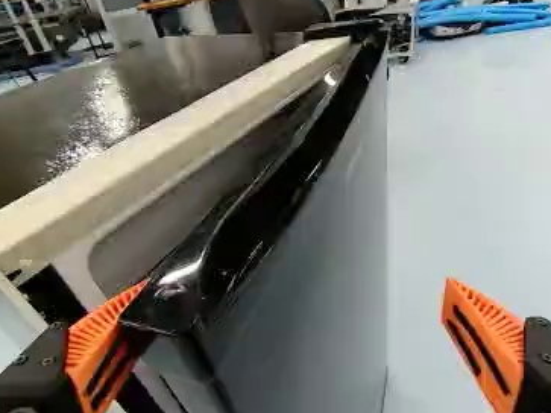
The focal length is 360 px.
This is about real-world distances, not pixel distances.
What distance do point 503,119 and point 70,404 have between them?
7.320ft

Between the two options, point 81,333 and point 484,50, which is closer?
point 81,333

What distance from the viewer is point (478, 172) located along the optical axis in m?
1.505

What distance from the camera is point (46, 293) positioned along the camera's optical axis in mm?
214

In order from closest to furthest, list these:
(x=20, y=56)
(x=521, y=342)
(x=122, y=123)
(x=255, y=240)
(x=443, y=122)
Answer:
(x=521, y=342) → (x=255, y=240) → (x=122, y=123) → (x=443, y=122) → (x=20, y=56)

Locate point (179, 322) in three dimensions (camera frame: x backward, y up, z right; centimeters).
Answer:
(-14.3, -4.6, -3.7)

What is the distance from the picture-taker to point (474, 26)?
325.7cm

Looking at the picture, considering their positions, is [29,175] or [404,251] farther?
[404,251]

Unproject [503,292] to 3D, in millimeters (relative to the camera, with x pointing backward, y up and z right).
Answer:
(-999, -252, 664)

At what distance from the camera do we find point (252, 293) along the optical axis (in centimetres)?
18.5

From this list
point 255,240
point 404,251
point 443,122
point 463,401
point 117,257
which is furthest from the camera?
point 443,122

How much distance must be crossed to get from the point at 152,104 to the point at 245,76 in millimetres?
95

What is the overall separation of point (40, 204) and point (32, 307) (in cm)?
5.9

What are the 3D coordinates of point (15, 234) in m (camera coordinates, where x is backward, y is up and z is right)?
(-0.200, -0.015, -0.137)

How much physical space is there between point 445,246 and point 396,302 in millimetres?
300

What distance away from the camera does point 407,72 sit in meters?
2.714

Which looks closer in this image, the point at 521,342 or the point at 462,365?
the point at 521,342

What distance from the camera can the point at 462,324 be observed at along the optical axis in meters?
0.152

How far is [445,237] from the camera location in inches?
48.06

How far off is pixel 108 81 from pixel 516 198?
1433 mm

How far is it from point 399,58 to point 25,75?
14.559 ft

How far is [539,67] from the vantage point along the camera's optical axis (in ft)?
7.757

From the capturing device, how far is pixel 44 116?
0.371 metres
